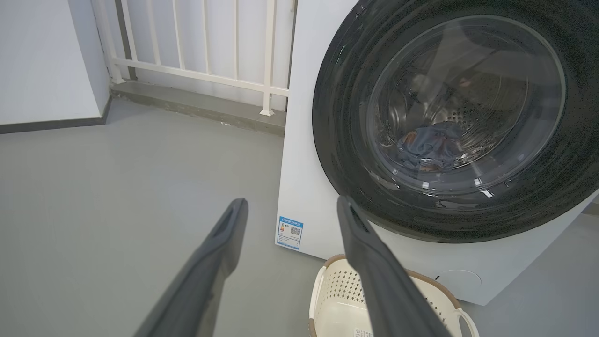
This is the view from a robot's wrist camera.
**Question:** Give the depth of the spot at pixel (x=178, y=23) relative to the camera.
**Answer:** 43 in

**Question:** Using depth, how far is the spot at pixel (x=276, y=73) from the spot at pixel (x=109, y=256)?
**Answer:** 38 in

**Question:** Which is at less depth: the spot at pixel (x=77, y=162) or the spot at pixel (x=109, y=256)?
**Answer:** the spot at pixel (x=109, y=256)

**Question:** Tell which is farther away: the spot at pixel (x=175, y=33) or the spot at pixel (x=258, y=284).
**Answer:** the spot at pixel (x=175, y=33)

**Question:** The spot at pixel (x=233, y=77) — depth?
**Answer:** 46 in

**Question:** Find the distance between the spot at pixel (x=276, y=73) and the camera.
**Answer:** 45 in

